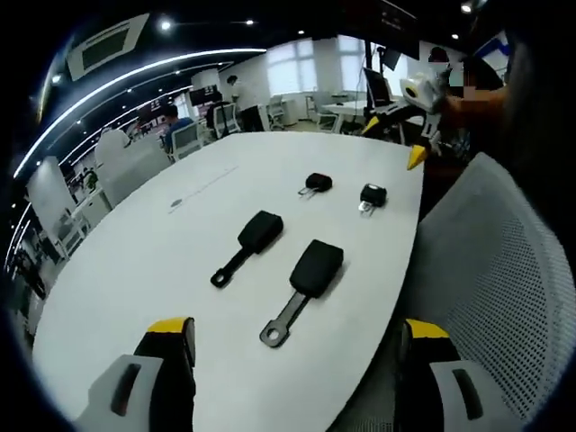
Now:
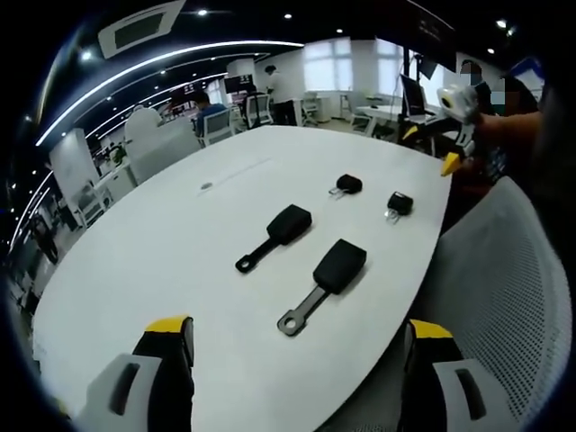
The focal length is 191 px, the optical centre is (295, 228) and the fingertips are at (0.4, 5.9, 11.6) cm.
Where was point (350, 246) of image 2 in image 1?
[325, 245]
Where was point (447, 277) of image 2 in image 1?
[430, 266]
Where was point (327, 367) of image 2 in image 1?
[316, 375]
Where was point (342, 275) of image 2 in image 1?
[320, 277]
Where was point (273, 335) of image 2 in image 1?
[256, 348]
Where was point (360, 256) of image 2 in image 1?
[337, 255]
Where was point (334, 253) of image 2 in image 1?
[309, 255]
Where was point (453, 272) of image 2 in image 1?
[435, 260]
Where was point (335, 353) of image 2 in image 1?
[323, 360]
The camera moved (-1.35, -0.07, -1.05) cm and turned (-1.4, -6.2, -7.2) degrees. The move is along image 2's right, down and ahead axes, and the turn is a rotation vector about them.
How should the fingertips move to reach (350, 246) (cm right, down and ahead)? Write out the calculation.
Match in image 1: (325, 245)
Lens distortion: small
Without the rotation = (325, 245) rotated by (1.4, 6.2, 7.2) degrees = (344, 246)
Parallax in x = 344 - 350 = -6 px, too small to triangulate
Depth by eye ~ 26.2 cm
Right of the camera ~ 7.7 cm
Down from the camera ~ 2.6 cm
From the fingertips = (right, down, depth) - fingertips = (7.7, 2.6, 26.2) - (0.4, 5.9, 11.6) = (7.3, -3.3, 14.6) cm
Between the fingers? no
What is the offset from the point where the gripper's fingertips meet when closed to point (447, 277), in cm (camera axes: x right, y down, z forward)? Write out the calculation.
Match in image 1: (430, 266)
Lens distortion: too large to triangulate
Depth by eye ~ 21.3 cm
Right of the camera ~ 22.9 cm
Down from the camera ~ 7.5 cm
From the fingertips = (right, down, depth) - fingertips = (22.9, 7.5, 21.3) - (0.4, 5.9, 11.6) = (22.5, 1.6, 9.7) cm
Between the fingers? no
